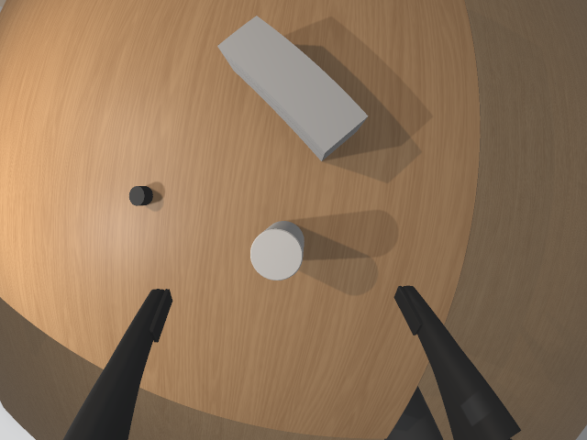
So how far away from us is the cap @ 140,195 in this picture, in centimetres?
21.6 cm or so.
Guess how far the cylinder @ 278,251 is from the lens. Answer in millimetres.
172 mm or so.
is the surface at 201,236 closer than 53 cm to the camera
yes
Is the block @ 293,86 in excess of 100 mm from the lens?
yes
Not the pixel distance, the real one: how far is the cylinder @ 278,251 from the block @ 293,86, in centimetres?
Straight line: 11.5 cm.
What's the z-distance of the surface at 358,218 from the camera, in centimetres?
Its depth is about 22.3 cm.
